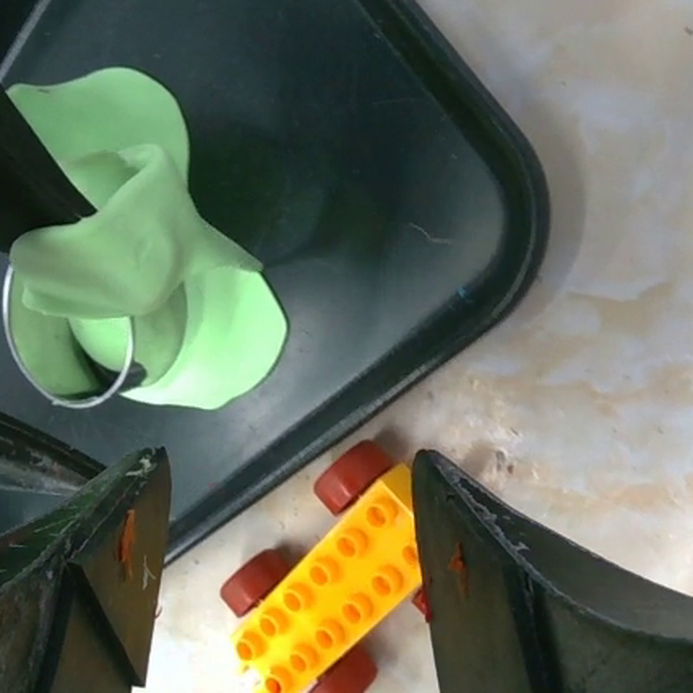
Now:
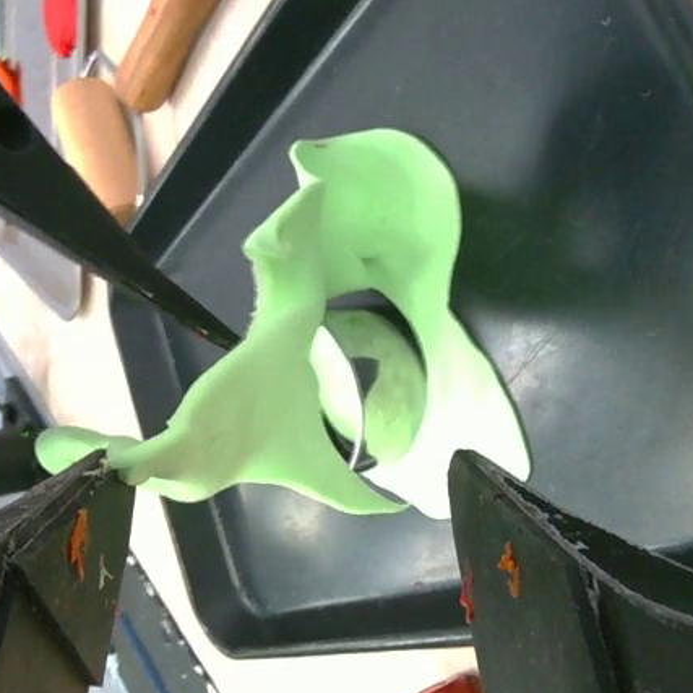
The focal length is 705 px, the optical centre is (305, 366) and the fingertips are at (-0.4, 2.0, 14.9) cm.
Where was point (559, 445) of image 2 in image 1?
[310, 296]
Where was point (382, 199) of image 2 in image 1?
[112, 133]
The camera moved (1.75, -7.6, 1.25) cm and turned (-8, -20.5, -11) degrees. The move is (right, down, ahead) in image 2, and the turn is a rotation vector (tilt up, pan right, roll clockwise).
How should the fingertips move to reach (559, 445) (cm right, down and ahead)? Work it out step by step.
In image 1: (310, 296)
Lens distortion: small
With the camera's turn undone = (310, 296) rotated by (8, 20.5, 11) degrees = (602, 213)
Parallax in y = 213 - 445 = -232 px
Pixels from centre = 213 - 366 = -153 px
Depth = (focal length * move down - pixels from centre * move ahead) / parallax = (705 * (-7.6) - (-153) * 1.25) / (-232) = (-5358 - (-191.25)) / (-232) = -5166.75 / (-232) = 22.3 cm
Right of the camera = (x - centre x) * depth / focal length = (559 - 305) * 22.3 / 705 = 8.0 cm
Down from the camera = (y - centre y) * depth / focal length = (445 - 366) * 22.3 / 705 = 2.5 cm
From the fingertips = (right, down, depth) - fingertips = (8.0, 2.5, 22.3) - (-0.4, 2.0, 14.9) = (8.4, 0.5, 7.4) cm
Between the fingers? no
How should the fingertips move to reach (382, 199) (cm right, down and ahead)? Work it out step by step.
In image 1: (112, 133)
Lens distortion: small
With the camera's turn undone = (112, 133) rotated by (8, 20.5, 11) degrees = (424, 14)
Parallax in y = 14 - 199 = -185 px
Pixels from centre = 14 - 366 = -352 px
Depth = (focal length * move down - pixels from centre * move ahead) / parallax = (705 * (-7.6) - (-352) * 1.25) / (-185) = (-5358 - (-440)) / (-185) = -4918 / (-185) = 26.6 cm
Right of the camera = (x - centre x) * depth / focal length = (382 - 305) * 26.6 / 705 = 2.9 cm
Down from the camera = (y - centre y) * depth / focal length = (199 - 366) * 26.6 / 705 = -6.3 cm
From the fingertips = (right, down, depth) - fingertips = (2.9, -6.3, 26.6) - (-0.4, 2.0, 14.9) = (3.3, -8.3, 11.7) cm
Between the fingers? no
